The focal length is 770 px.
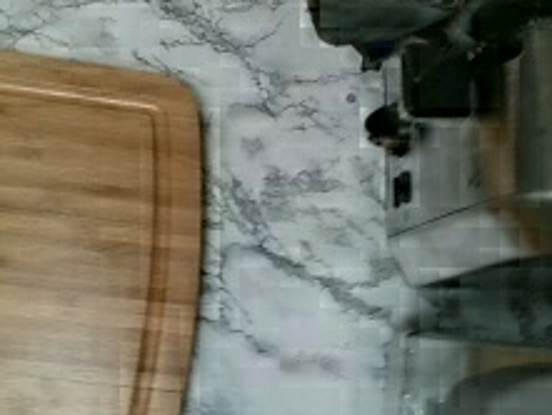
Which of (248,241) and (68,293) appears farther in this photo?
(248,241)

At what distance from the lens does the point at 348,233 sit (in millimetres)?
439

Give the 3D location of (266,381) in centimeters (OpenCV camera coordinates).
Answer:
(-0.6, 9.5, 42.3)

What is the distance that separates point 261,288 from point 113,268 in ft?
0.269

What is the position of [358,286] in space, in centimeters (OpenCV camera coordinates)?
(4.7, 4.4, 43.6)

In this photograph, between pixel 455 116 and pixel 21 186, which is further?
pixel 21 186

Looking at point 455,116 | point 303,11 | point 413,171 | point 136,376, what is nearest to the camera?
point 455,116

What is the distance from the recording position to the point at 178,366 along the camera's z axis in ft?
1.320

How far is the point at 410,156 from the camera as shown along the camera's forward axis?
1.241ft

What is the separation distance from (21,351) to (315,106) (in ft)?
0.688

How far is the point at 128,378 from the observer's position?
39.8 centimetres

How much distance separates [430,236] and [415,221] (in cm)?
1.8

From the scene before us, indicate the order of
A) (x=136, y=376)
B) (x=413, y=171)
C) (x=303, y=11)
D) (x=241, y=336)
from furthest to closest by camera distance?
(x=303, y=11) → (x=241, y=336) → (x=136, y=376) → (x=413, y=171)

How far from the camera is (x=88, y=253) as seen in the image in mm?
404

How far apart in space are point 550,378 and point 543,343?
0.240 m

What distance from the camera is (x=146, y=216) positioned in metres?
0.411

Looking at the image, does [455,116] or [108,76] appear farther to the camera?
[108,76]

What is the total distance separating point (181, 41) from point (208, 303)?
15.2 cm

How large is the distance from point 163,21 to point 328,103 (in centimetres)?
10.7

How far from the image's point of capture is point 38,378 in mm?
392

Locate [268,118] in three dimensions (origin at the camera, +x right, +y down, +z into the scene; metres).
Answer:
(-0.004, -0.051, 0.443)

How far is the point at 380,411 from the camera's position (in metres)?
0.429

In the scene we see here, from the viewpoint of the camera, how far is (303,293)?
0.432 metres
